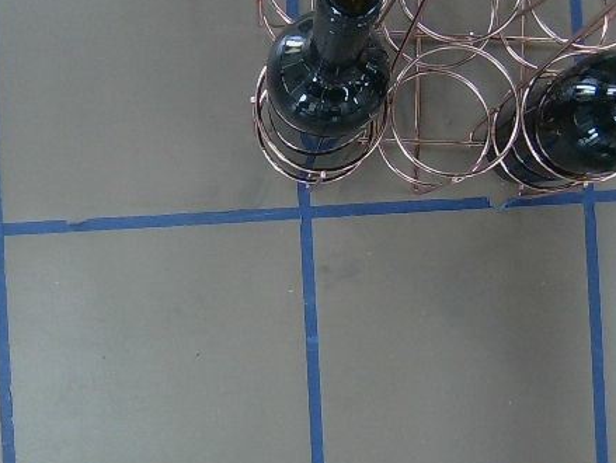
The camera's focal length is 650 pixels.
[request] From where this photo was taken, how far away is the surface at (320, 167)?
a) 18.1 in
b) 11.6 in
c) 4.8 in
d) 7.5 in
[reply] a) 18.1 in
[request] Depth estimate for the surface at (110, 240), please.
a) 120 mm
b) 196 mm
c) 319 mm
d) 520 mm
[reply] d) 520 mm
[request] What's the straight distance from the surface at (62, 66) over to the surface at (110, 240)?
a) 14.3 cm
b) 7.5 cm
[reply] a) 14.3 cm
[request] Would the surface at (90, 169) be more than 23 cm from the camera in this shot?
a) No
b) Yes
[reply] b) Yes
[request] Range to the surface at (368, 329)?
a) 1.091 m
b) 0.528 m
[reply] b) 0.528 m
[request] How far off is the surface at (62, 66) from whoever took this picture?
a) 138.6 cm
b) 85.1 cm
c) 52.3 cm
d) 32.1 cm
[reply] c) 52.3 cm
